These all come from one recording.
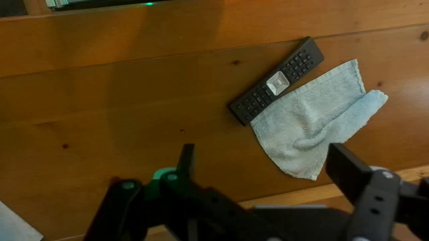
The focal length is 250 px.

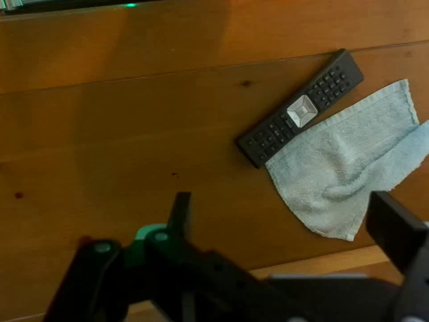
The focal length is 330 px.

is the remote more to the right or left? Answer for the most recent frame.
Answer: right
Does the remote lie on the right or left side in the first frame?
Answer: right
